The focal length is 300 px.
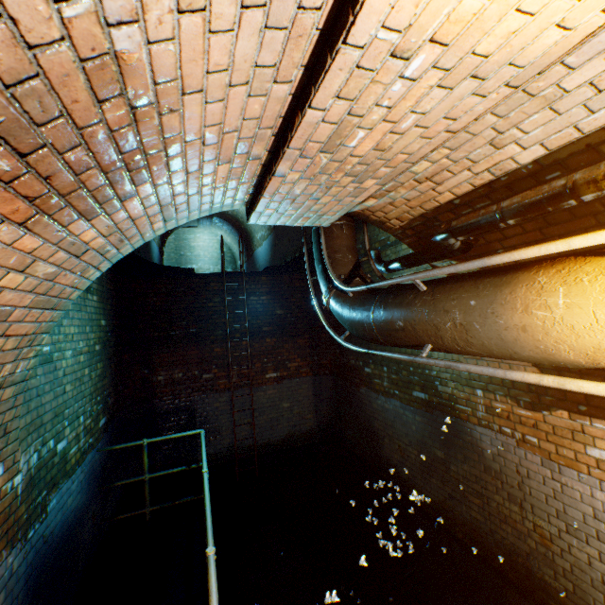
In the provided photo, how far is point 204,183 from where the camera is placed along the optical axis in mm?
1916

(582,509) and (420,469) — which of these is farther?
(420,469)

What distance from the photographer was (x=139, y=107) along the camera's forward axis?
106 cm

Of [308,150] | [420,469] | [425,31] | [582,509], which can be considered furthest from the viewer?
[420,469]

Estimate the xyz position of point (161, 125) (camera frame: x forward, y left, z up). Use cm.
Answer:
(120, 56, 70)

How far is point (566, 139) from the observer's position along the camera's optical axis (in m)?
1.57

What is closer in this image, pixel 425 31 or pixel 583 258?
pixel 425 31

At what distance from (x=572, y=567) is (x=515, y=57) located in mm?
4185

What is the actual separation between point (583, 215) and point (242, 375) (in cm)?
642

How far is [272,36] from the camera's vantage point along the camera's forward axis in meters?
1.01

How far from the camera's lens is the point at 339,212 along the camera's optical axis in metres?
2.62

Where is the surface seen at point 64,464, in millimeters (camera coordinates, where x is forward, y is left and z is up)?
(3225, 2534, -1728)

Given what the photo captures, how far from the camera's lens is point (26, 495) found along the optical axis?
2447 mm

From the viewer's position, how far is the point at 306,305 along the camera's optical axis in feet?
25.0

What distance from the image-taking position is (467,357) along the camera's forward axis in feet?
12.0

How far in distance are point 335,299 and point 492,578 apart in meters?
3.81

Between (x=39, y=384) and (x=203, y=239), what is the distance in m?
18.8

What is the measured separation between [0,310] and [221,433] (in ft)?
19.9

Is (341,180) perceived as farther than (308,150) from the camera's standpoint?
Yes

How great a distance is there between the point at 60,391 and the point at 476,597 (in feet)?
17.3

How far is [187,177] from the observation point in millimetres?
1730

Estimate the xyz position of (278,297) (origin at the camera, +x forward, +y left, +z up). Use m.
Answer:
(7.43, 0.59, 0.13)

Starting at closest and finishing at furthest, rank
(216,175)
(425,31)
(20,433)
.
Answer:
(425,31)
(216,175)
(20,433)
